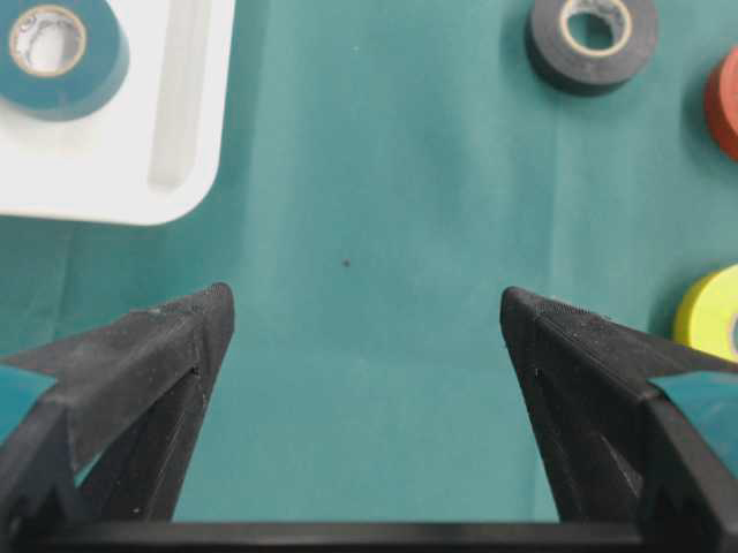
Query: Tell me the distance from the viewpoint to the teal roll at (58, 47). Answer in inches.
Result: 14.9
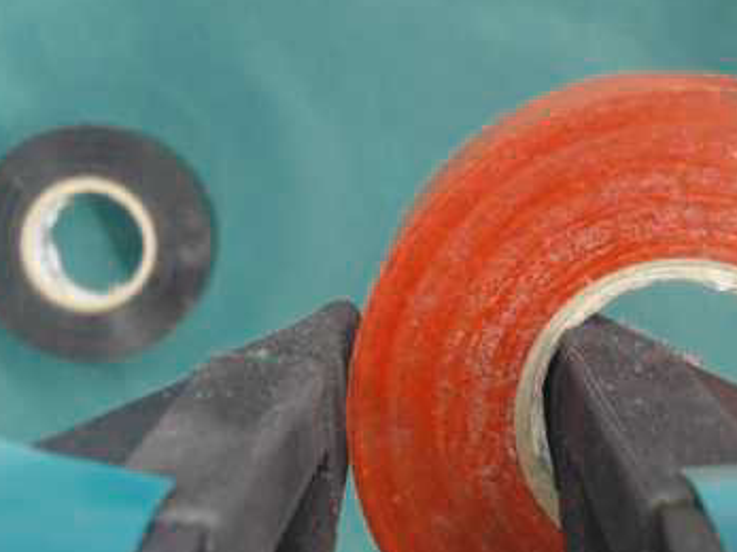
Query: Tell me the distance from the viewpoint to the spot at (211, 217). Answer in inches.
Result: 15.3
